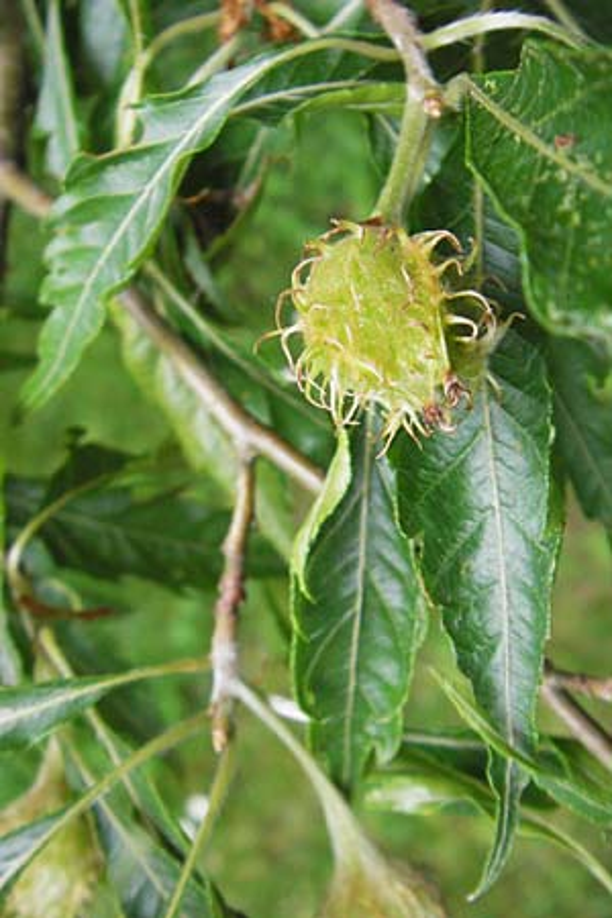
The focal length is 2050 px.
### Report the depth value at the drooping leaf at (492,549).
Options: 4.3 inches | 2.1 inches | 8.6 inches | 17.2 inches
8.6 inches

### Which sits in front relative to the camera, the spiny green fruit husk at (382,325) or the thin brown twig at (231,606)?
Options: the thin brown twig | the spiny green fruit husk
the spiny green fruit husk

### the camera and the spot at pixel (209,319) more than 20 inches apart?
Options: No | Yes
No

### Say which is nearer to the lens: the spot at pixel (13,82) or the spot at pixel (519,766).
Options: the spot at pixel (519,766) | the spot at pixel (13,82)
the spot at pixel (519,766)

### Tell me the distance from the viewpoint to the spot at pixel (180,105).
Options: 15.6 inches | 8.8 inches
8.8 inches

